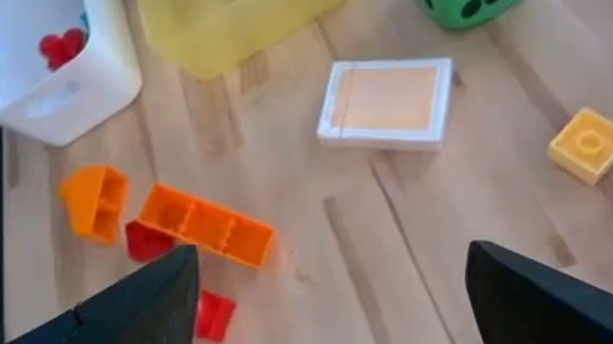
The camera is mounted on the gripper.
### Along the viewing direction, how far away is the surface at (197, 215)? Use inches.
14.1

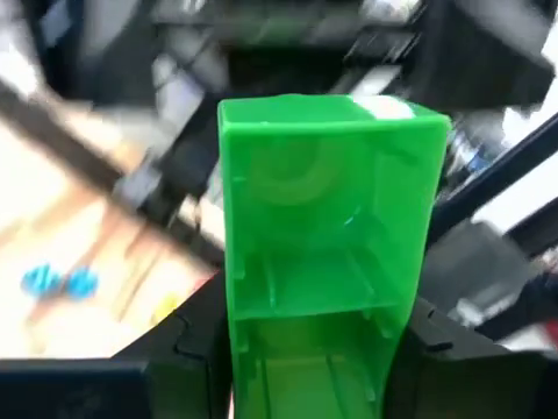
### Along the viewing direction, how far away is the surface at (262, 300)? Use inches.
2.8

